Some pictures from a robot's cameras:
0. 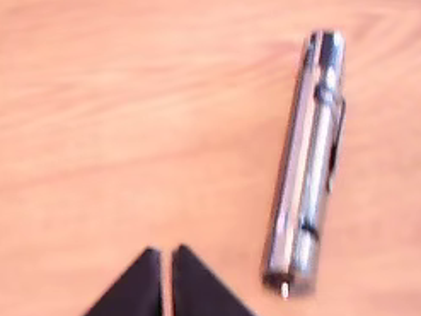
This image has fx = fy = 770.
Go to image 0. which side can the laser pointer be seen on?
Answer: Right.
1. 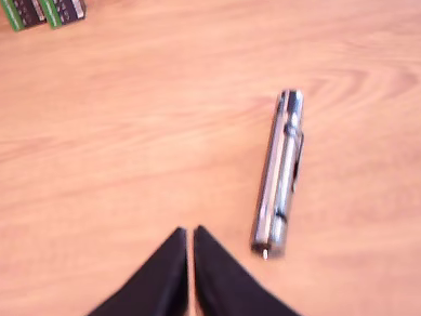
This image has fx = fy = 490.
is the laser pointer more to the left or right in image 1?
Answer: Right.
